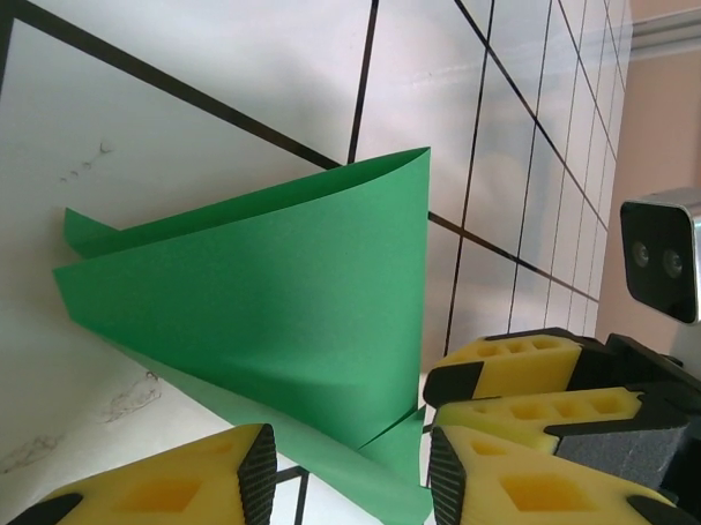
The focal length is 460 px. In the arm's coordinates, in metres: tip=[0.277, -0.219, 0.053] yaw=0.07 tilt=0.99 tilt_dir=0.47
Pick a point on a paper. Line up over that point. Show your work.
Paper: pixel (277, 293)
Going straight down, the gripper lands at: (251, 410)
Error right in the picture: about 0.002 m
Error up in the picture: about 0.029 m
Picture right, in the arm's axes = (cos(yaw), sin(yaw)) = (cos(0.07), sin(0.07)) = (0.998, 0.070)
Picture up, in the arm's axes = (-sin(yaw), cos(yaw)) = (-0.070, 0.998)
Move = error right * picture right + error up * picture up = 0.002 * (0.998, 0.070) + 0.029 * (-0.070, 0.998) = (0.000, 0.029) m
Target = tip + move = (0.277, -0.219) + (0.000, 0.029) = (0.277, -0.190) m
Distance to move = sqrt(0.000^2 + 0.029^2) = 0.029 m
Lined up already (within 0.02 m)? 0.029 >= 0.02, so no
